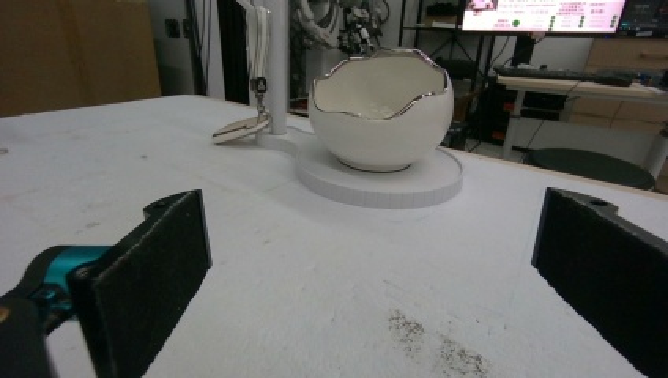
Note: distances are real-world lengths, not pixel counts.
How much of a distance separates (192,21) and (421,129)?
2029mm

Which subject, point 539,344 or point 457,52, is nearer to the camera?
point 539,344

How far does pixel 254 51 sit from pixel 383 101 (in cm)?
15.6

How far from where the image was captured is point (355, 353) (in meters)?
0.155

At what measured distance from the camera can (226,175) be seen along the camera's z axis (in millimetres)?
334

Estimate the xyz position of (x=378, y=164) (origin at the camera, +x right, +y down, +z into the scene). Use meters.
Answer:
(0.040, -0.021, 0.305)

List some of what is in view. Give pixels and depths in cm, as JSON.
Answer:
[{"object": "bowl", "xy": [380, 118], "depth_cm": 26.9}]

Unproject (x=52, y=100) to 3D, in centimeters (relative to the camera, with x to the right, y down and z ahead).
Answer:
(-133.3, -42.0, 161.2)

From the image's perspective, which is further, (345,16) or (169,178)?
(345,16)

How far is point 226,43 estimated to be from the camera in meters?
1.787

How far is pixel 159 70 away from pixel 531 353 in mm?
2794

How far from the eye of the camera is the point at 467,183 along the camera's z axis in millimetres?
338

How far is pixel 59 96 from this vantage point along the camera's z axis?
5.349 feet

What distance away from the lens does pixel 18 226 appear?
0.240 meters

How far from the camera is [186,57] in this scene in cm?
225.4

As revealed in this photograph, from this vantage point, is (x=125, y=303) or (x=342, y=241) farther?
(x=342, y=241)

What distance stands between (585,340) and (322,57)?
321.0 centimetres

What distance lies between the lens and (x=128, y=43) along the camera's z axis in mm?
1864
